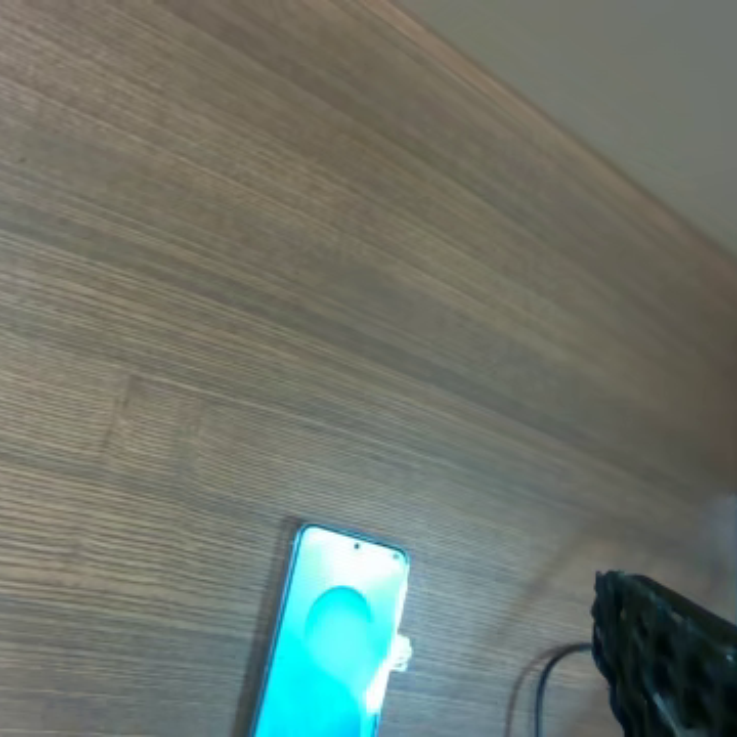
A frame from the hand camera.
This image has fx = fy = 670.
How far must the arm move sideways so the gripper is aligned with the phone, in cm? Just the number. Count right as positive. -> 2.4
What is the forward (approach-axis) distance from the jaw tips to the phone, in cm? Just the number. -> 18.0
